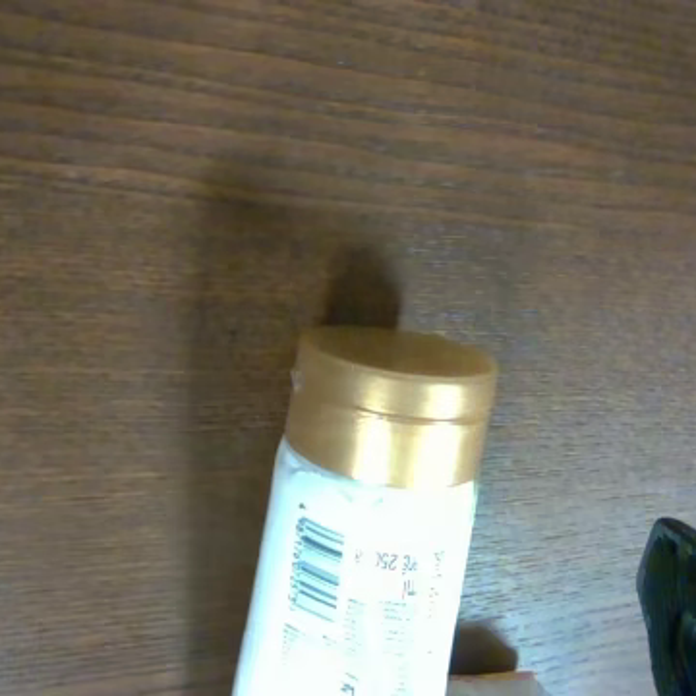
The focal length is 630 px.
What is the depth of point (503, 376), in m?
0.19
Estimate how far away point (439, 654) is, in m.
0.15
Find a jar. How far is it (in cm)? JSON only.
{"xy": [356, 598], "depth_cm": 14.4}
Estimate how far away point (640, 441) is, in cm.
21.0
